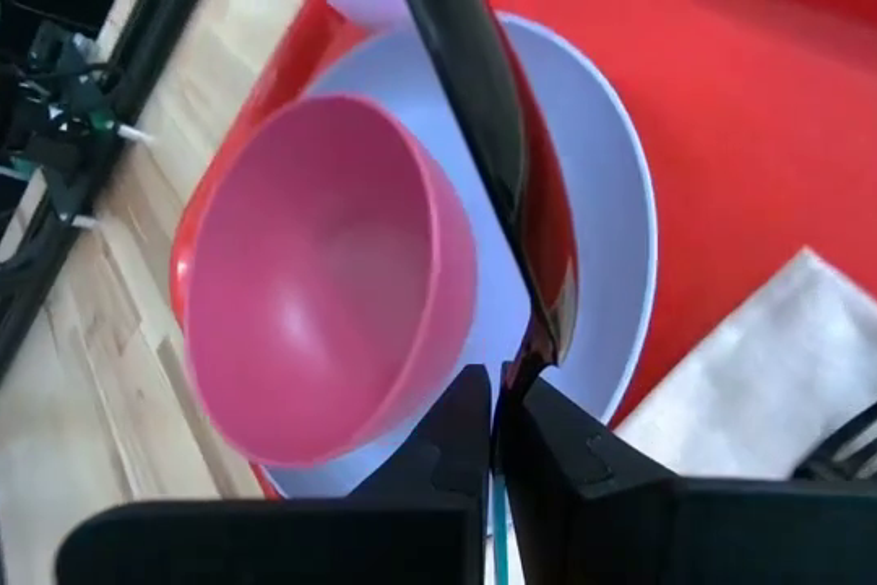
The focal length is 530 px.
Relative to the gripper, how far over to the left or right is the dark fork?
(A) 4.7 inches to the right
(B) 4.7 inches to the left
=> A
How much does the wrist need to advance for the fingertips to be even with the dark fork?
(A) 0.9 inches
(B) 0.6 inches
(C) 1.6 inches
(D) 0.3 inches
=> C
